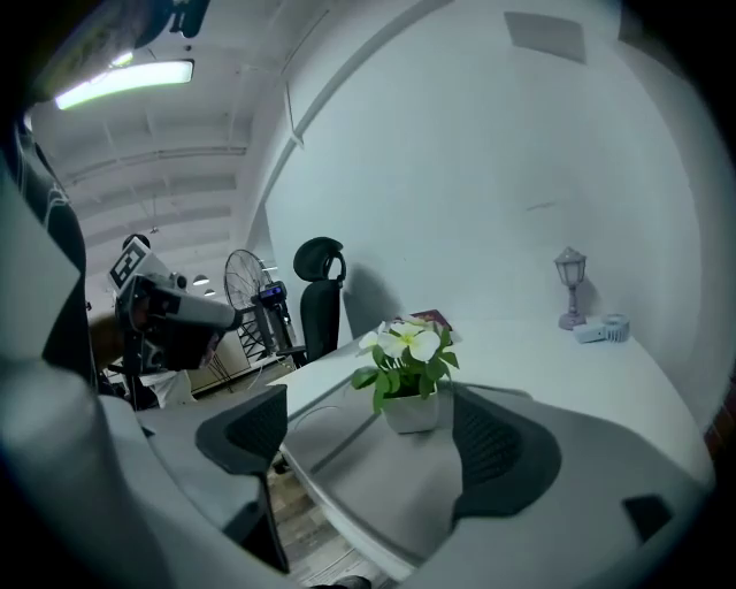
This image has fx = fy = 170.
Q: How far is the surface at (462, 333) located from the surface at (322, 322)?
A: 43.3 cm
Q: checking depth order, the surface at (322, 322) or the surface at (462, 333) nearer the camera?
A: The surface at (462, 333)
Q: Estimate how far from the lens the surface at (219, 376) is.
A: 216.7 cm
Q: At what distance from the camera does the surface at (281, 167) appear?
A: 119.7 cm
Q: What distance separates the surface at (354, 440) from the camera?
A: 19.3 cm
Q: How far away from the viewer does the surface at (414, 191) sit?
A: 55.7 cm
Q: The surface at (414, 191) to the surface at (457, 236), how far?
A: 22.6 cm
